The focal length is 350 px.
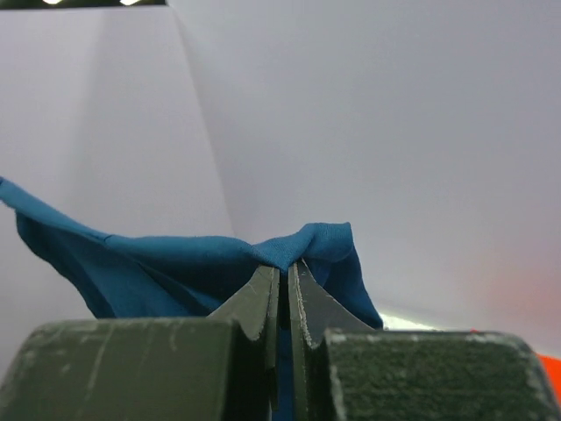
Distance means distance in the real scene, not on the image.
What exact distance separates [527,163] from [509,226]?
14.2cm

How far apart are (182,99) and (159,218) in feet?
1.236

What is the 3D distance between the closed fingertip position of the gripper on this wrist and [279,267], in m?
0.028

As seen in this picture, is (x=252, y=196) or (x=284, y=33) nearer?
(x=284, y=33)

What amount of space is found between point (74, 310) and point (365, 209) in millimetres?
795

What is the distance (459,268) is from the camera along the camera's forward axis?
0.835m

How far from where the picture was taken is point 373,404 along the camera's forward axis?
0.029 m

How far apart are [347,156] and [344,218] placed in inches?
7.12

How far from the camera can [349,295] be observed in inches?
7.64

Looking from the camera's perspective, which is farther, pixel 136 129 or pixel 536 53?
pixel 136 129

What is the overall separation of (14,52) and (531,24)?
997 millimetres

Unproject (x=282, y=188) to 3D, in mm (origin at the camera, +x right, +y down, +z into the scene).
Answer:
(-15, -83, 1035)

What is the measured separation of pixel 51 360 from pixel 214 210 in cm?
121.7

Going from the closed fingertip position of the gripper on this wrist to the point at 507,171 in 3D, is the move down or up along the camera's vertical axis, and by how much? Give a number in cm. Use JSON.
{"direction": "up", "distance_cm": 10.7}

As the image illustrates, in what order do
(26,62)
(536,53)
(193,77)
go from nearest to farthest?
(536,53) < (26,62) < (193,77)

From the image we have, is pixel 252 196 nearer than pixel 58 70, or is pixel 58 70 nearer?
pixel 58 70

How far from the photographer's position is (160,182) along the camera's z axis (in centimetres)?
103.7

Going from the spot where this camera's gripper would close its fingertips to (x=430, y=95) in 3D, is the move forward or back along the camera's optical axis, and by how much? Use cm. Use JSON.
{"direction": "forward", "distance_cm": 54.9}

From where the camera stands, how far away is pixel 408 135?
759 mm

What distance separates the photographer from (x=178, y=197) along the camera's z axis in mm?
1094

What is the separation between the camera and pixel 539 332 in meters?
0.802

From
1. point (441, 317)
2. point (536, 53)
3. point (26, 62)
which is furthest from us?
point (441, 317)

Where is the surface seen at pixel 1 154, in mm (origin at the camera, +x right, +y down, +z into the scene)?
(-606, -129, 721)

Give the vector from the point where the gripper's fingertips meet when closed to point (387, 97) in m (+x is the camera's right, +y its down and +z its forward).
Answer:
(0.220, -0.276, 0.600)

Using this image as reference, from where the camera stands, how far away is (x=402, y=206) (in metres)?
0.839

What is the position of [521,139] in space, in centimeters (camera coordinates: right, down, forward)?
(44.2, -14.5, 64.2)

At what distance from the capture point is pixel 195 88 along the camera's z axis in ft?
3.523
